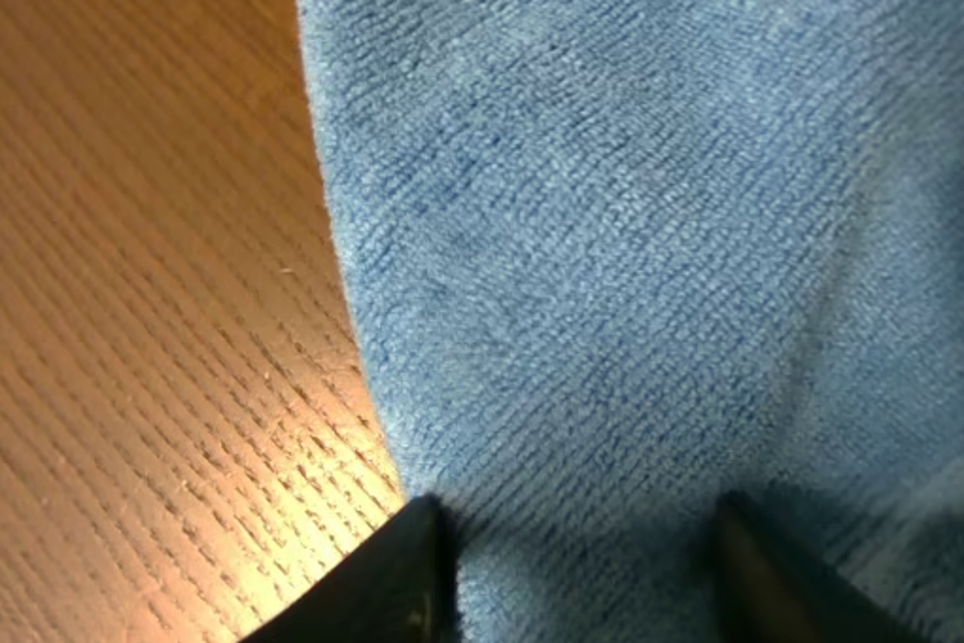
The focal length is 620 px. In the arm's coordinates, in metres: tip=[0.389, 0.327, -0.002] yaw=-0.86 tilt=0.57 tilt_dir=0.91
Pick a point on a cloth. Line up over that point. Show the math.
Cloth: at (757, 218)
Going straight down, the gripper lands at: (571, 542)
Gap right in the image ≈ 0.028 m
Gap up in the image ≈ 0.050 m
Image right, in the arm's axes = (cos(yaw), sin(yaw)) = (cos(-0.86), sin(-0.86)) = (0.652, -0.758)
Image up, in the arm's axes = (-sin(yaw), cos(yaw)) = (0.758, 0.652)
Move = gap right * image right + gap up * image up = 0.028 * (0.652, -0.758) + 0.050 * (0.758, 0.652) = (0.056, 0.011) m
Target = tip + move = (0.389, 0.327) + (0.056, 0.011) = (0.445, 0.338) m
Length of the move = sqrt(0.056^2 + 0.011^2) = 0.057 m
Lined up before the move (within 0.02 m)? 0.057 >= 0.02, so no
